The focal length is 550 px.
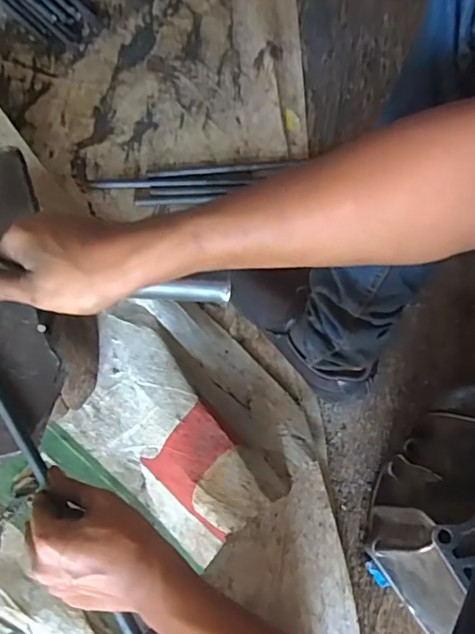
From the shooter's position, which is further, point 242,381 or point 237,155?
point 237,155

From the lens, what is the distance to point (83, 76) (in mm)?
836

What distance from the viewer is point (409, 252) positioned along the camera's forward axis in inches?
14.00

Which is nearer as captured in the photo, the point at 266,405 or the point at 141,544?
the point at 141,544

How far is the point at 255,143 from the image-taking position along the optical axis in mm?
811

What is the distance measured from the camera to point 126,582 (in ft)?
1.15

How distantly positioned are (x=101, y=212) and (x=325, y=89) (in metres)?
0.37

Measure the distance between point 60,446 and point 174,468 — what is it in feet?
0.50

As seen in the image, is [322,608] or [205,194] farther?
[205,194]

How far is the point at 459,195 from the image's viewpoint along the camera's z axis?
331 mm

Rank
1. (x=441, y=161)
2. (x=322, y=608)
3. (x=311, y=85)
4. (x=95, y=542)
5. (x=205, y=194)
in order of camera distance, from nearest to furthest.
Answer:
1. (x=441, y=161)
2. (x=95, y=542)
3. (x=322, y=608)
4. (x=205, y=194)
5. (x=311, y=85)

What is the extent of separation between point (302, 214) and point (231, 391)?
0.38 m

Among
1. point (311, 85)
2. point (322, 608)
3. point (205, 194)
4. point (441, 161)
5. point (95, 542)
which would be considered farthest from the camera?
point (311, 85)

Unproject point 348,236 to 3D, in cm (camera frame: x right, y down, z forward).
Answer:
(6.6, -4.6, 34.5)

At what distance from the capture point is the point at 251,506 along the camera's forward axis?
57.2 cm

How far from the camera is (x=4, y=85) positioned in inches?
33.09

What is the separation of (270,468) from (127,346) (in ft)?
0.77

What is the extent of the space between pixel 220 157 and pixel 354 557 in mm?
561

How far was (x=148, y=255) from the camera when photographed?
0.35 metres

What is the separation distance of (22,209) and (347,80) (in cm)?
56.0

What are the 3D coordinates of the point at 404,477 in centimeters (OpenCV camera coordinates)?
(19.0, 18.6, 61.7)

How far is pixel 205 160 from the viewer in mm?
802

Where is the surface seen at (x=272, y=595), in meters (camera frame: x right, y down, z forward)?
(0.042, 0.326, 0.603)
